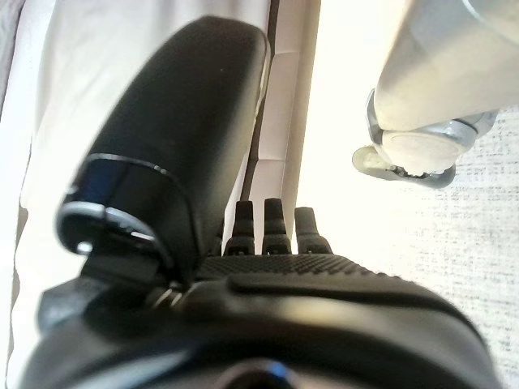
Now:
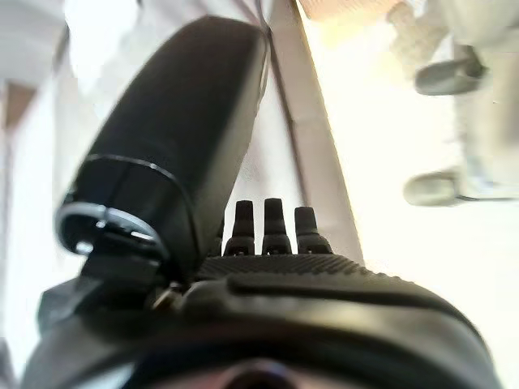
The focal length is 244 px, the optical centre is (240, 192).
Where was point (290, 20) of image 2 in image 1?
out of view
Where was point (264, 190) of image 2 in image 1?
hidden
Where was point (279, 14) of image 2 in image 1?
out of view
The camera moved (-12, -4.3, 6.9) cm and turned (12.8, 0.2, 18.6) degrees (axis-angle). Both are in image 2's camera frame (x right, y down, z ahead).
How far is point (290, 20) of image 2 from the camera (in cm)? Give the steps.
Match in image 1: out of view, so can't triangulate
Estimated depth: about 55.3 cm
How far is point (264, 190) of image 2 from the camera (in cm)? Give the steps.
Match in image 1: hidden, so can't triangulate
Estimated depth: about 40.6 cm
